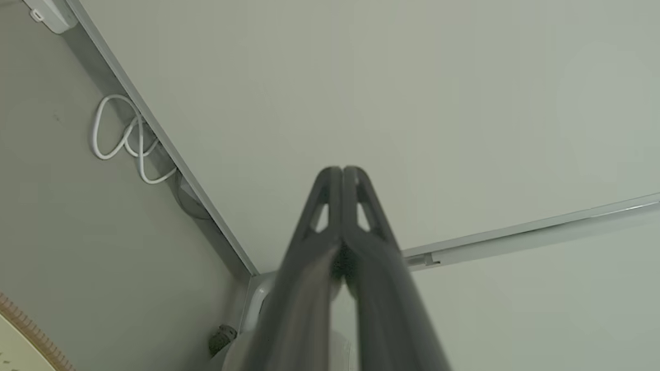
- Estimate the distance between the camera and the surface at [628, 60]. (in centimetres)
- Roughly 63.5 cm.
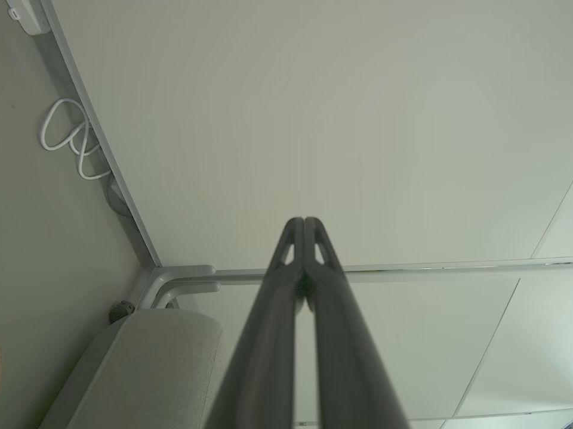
- Estimate the distance between the camera and the surface at [485, 127]. (in centimetres)
- Roughly 63.3 cm.
